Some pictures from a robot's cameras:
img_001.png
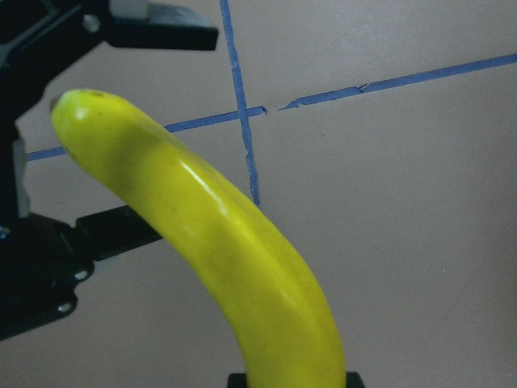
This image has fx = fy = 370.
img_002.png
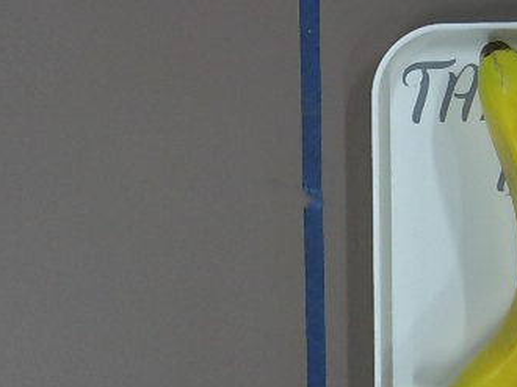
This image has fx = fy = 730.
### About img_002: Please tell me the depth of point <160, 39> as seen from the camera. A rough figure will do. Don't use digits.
thirty-six centimetres

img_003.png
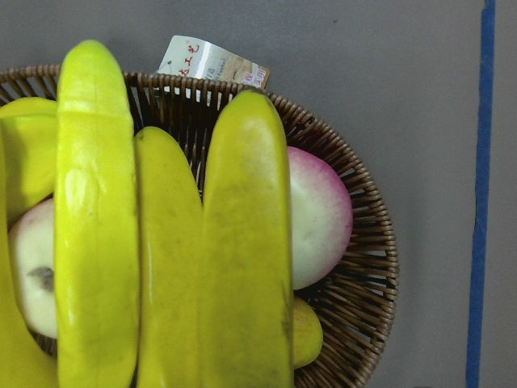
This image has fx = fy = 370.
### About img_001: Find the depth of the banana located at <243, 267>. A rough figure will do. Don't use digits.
twelve centimetres

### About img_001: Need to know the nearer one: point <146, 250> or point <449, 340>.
point <449, 340>

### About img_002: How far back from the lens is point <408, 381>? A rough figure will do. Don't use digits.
thirty-eight centimetres

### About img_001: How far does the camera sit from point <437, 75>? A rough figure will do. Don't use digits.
thirty-nine centimetres

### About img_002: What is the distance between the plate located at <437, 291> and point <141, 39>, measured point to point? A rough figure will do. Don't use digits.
twenty centimetres

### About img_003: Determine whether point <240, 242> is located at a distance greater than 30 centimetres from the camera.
no

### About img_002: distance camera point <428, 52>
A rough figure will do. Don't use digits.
thirty-six centimetres

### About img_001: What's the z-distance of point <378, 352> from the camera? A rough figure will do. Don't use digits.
thirty-four centimetres

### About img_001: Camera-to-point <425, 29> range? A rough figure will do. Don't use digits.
forty centimetres

